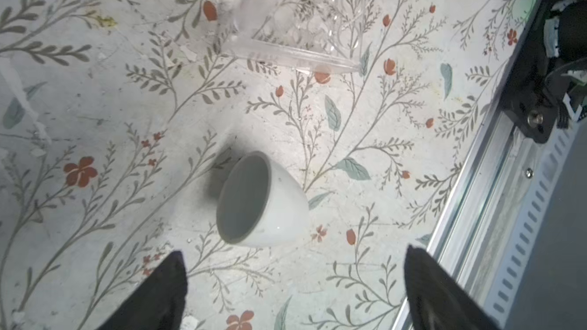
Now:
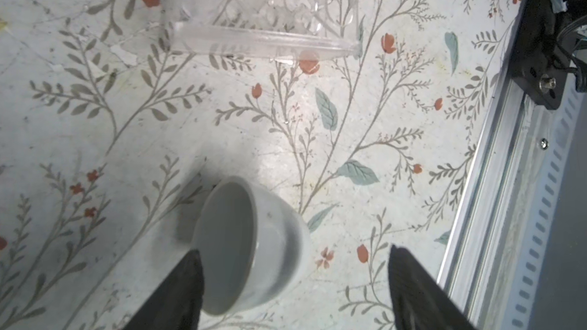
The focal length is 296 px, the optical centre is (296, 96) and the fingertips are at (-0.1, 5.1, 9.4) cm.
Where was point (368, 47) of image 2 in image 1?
[372, 68]
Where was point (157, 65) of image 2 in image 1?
[210, 63]
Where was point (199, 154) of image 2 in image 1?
[232, 133]
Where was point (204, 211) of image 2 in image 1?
[231, 176]
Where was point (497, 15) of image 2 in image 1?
[491, 53]
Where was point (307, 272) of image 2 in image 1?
[303, 242]
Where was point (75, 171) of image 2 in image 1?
[146, 131]
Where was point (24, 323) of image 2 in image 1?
[100, 232]
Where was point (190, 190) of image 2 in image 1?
[222, 159]
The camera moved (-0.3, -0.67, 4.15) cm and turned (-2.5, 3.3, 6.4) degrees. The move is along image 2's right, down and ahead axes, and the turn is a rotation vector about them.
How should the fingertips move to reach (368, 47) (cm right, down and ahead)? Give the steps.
Match in image 1: (372, 68)
Lens distortion: small
With the camera's turn undone = (372, 68) rotated by (2.5, -3.3, -6.4) degrees = (350, 48)
Disparity in x = 350 − 368 = -18 px
Pixels from centre = 350 − 296 = 54 px
Depth = (focal length × move right − pixels from centre × move ahead) ÷ disparity = (296 × (-0.3) − 54 × 4.15) ÷ (-18) = (-88.8 − 224.1) ÷ (-18) = -312.9 ÷ (-18) = 17.4 cm
Right of the camera ≈ 4.2 cm
Down from the camera ≈ -2.7 cm
From the fingertips = (right, down, depth) − fingertips = (4.2, -2.7, 17.4) − (-0.1, 5.1, 9.4) = (4.3, -7.8, 8.0) cm
Between the fingers? no
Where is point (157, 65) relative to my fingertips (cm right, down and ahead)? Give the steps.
Match in image 1: (210, 63)
Lens distortion: small
With the camera's turn undone = (210, 63) rotated by (2.5, -3.3, -6.4) degrees = (187, 60)
Disparity in x = 187 − 157 = 30 px
Pixels from centre = 187 − 296 = -109 px
Depth = (focal length × move right − pixels from centre × move ahead) ÷ disparity = (296 × (-0.3) − (-109) × 4.15) ÷ 30 = (-88.8 − (-452.35)) ÷ 30 = 363.55 ÷ 30 = 12.1 cm
Right of the camera = (x − centre x) × depth ÷ focal length = (157 − 296) × 12.1 ÷ 296 = -5.7 cm
Down from the camera = (y − centre y) × depth ÷ focal length = (65 − 96) × 12.1 ÷ 296 = -1.3 cm
From the fingertips = (right, down, depth) − fingertips = (-5.7, -1.3, 12.1) − (-0.1, 5.1, 9.4) = (-5.6, -6.4, 2.7) cm
Between the fingers? no
